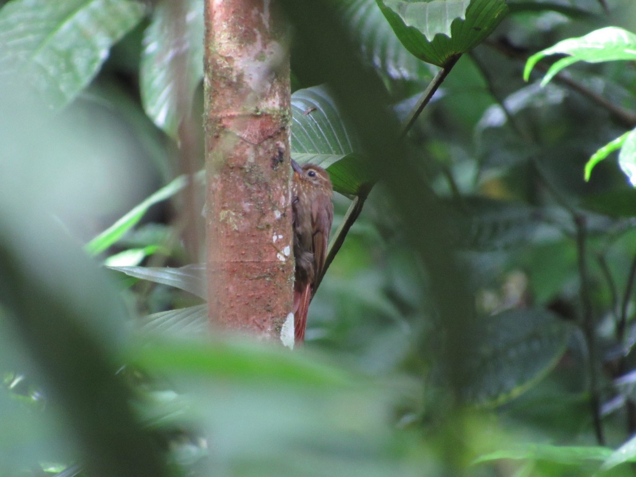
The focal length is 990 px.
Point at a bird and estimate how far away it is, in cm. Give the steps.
Position in the image: (309, 235)
Edges: (301, 343), (312, 164)
Apparent size = sqrt((312 - 301)**2 + (343 - 164)**2) = 179 px
Real size ~ 17.1 cm
Distance = focal length * real size / apparent size = 990 * 17.1 / 179 = 94.6 cm
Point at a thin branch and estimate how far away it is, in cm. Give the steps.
Position in the image: (583, 296)
Edges: (535, 159), (603, 444)
Apparent size = sqrt((603 - 535)**2 + (444 - 159)**2) = 293 px
Real size ~ 32.6 cm
Distance = focal length * real size / apparent size = 990 * 32.6 / 293 = 110.2 cm
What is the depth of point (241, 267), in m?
0.643
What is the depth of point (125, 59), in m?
1.262
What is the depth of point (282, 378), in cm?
41.1
